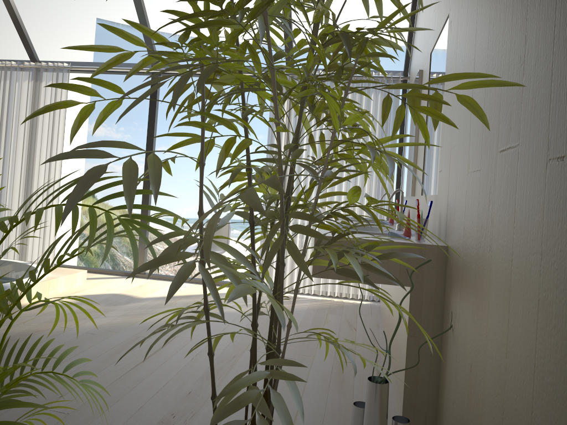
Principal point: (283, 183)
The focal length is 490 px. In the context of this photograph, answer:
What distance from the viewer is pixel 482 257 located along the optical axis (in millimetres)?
1398

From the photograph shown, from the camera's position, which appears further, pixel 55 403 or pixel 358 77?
pixel 358 77

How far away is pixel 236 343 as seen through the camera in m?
3.00

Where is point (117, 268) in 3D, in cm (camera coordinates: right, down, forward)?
(-483, 249, 1427)

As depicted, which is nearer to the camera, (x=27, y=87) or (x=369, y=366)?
(x=369, y=366)

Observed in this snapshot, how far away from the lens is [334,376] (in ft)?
8.44

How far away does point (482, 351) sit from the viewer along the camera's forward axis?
1.33 m

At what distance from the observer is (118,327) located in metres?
3.15

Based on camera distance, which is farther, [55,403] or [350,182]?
[350,182]

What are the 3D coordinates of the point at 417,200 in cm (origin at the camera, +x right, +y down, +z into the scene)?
(57, 7, 207)

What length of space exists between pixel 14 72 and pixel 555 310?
5522mm

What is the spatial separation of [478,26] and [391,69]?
13.4 m

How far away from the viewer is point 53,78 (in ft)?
16.3

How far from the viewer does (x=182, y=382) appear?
234 centimetres

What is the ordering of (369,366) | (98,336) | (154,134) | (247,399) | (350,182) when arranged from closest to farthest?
(247,399) → (369,366) → (98,336) → (350,182) → (154,134)

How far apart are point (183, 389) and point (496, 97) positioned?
183 centimetres

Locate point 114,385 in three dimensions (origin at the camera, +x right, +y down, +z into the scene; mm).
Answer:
(-774, 932, 2251)

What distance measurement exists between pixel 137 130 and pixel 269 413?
1450 cm

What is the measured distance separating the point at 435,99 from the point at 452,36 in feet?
5.10

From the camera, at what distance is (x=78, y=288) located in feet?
13.9

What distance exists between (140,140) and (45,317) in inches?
463

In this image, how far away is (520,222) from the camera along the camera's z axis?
108 cm

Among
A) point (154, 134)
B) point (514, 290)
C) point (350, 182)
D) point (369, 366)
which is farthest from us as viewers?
point (154, 134)
